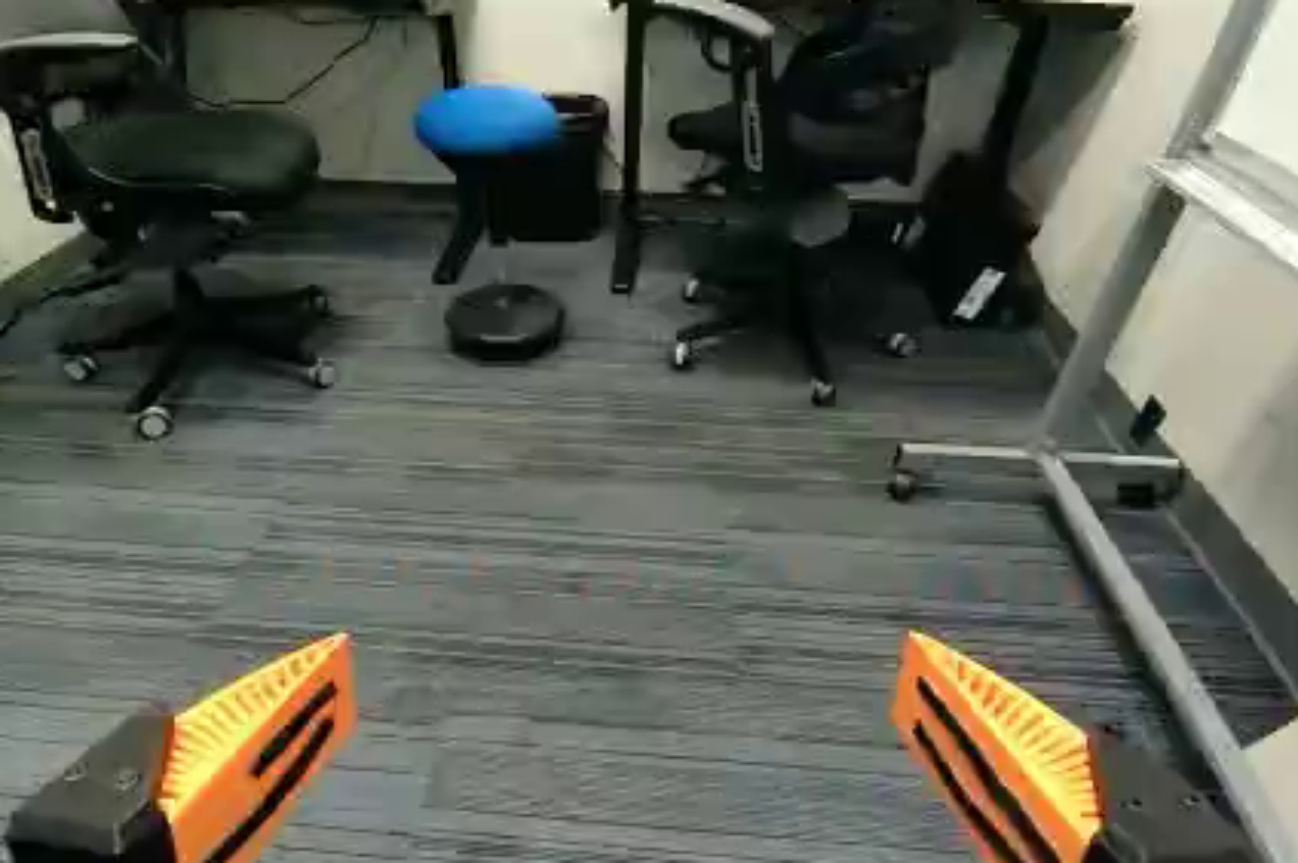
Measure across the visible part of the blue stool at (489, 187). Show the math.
Actual size ≈ 61.2 cm
Edge pixels: (486, 86), (495, 358)
Size in the image = √((495 − 486)² + (358 − 86)²) = 272 px
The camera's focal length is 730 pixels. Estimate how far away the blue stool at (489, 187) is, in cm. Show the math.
Depth = focal length × actual size / size in the image = 730 × 61.2 / 272 = 164.2 cm
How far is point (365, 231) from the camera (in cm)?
254.6
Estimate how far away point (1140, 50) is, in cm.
167.3
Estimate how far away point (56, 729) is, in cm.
110.2
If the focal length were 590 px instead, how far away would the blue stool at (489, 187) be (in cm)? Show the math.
Depth = focal length × actual size / size in the image = 590 × 61.2 / 272 = 132.8 cm
